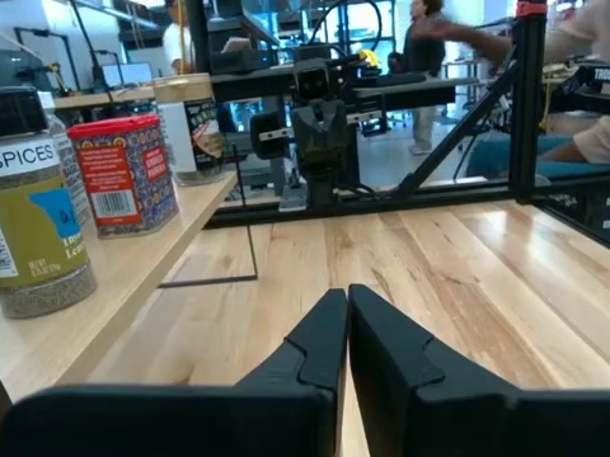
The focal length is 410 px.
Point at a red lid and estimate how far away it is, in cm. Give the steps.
Pixel: (120, 126)
Edge pixels: (67, 132), (159, 120)
Size in the image = sqrt((159 - 67)^2 + (132 - 120)^2) = 93 px
Physical size: about 6.8 cm
Distance = focal length * physical size / size in the image = 410 * 6.8 / 93 = 30.0 cm
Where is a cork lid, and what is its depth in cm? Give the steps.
Pixel: (184, 88)
Edge pixels: (154, 91), (211, 85)
Size in the image = sqrt((211 - 154)^2 + (91 - 85)^2) = 57 px
Physical size: about 6.2 cm
Distance = focal length * physical size / size in the image = 410 * 6.2 / 57 = 44.6 cm
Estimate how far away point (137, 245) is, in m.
0.288
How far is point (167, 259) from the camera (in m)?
0.269
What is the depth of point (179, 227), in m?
0.320
